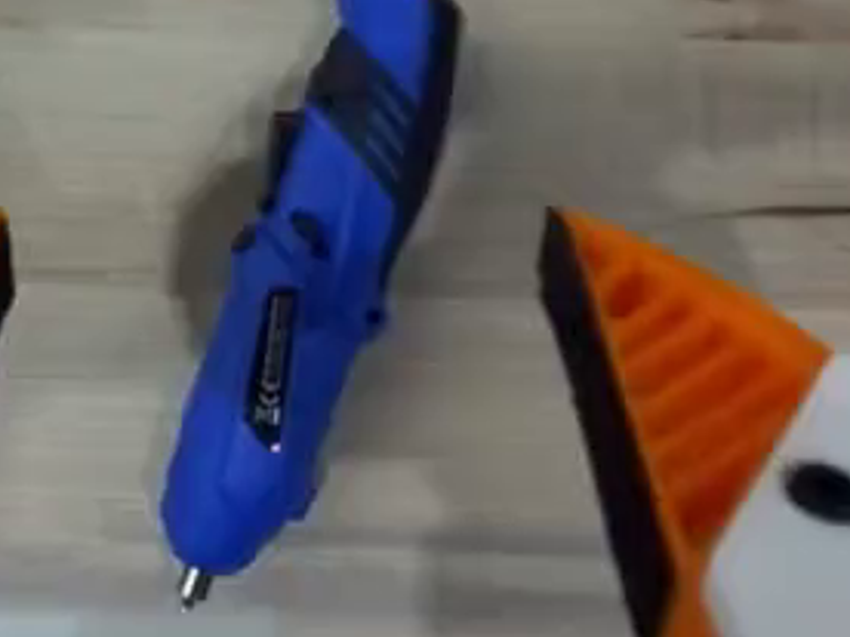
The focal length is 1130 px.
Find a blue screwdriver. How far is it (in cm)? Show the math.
Location: (318, 287)
Endpoints: (232, 266), (380, 319)
Apparent span = √((380 - 232)² + (319 - 266)²) = 157 px
True span ≈ 5.2 cm
Distance = focal length × true span / apparent span = 1130 × 5.2 / 157 = 37.4 cm
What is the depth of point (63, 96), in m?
0.400
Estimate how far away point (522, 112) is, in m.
0.393
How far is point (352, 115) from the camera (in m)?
0.360
